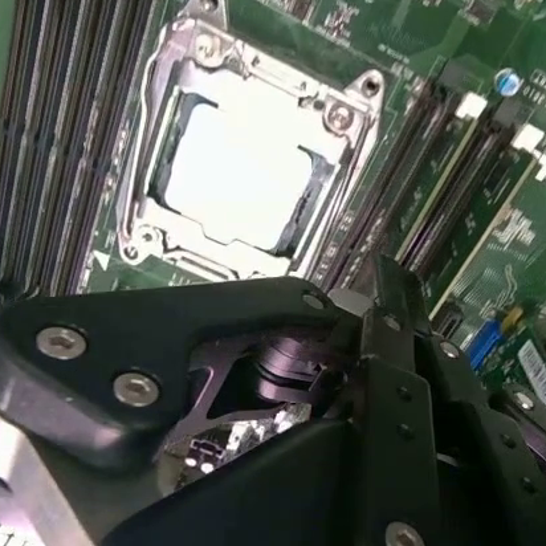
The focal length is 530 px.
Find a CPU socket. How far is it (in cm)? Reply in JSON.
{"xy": [252, 151], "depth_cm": 17.7}
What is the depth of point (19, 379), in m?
0.066
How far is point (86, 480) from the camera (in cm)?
6.7
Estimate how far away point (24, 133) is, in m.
0.181
